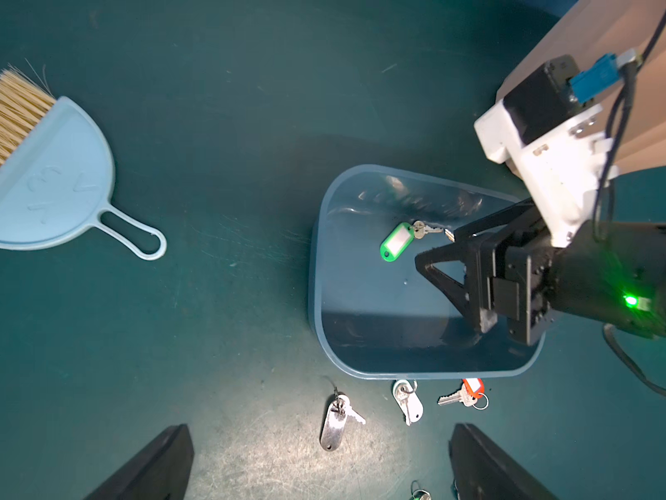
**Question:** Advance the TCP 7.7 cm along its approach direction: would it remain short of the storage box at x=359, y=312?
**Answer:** yes

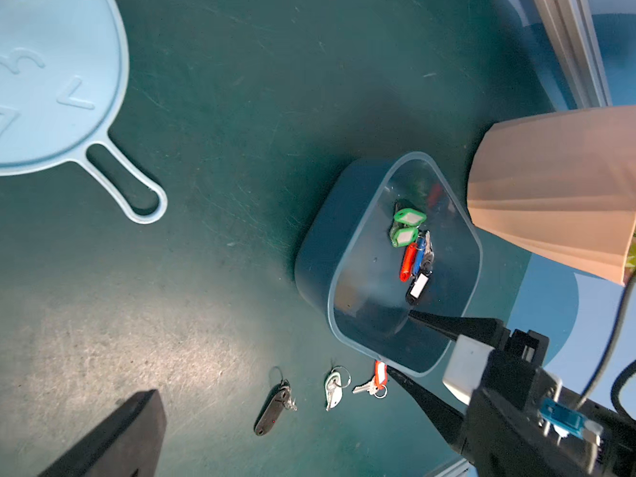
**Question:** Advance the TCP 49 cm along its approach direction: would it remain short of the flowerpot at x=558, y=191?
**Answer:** no

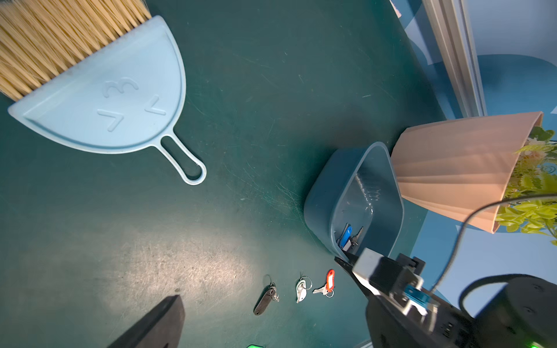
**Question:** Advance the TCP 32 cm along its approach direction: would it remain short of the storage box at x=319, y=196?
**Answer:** no

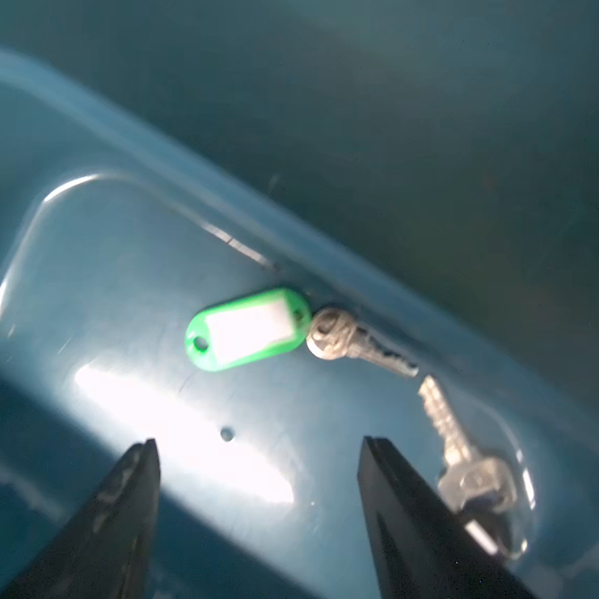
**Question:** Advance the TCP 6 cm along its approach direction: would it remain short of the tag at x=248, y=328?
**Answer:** no

